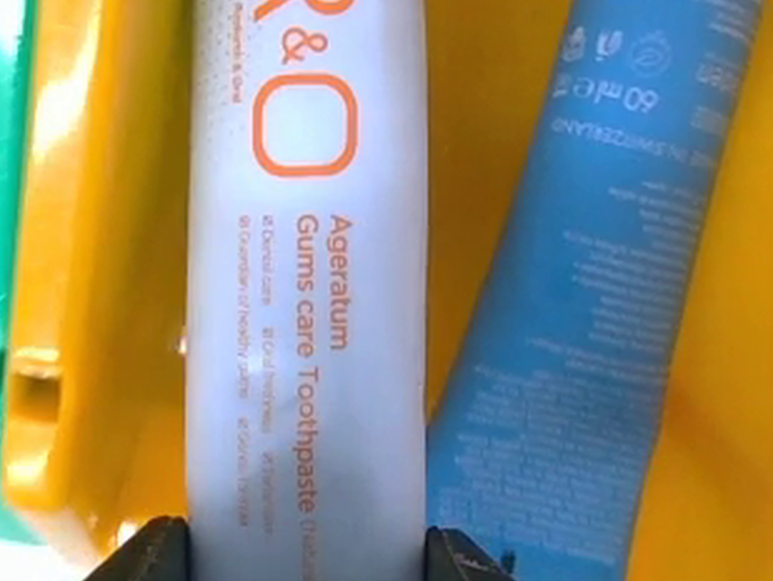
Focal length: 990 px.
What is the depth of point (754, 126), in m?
0.153
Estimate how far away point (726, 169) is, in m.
0.159
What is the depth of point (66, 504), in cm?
14.0
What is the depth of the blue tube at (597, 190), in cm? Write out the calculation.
Actual size ≈ 3.0 cm
Endpoints: (524, 173), (704, 217)
Size in the image = √((704 − 524)² + (217 − 173)²) = 185 px
Distance from the camera = focal length × actual size ÷ size in the image = 990 × 3.0 ÷ 185 = 16.1 cm
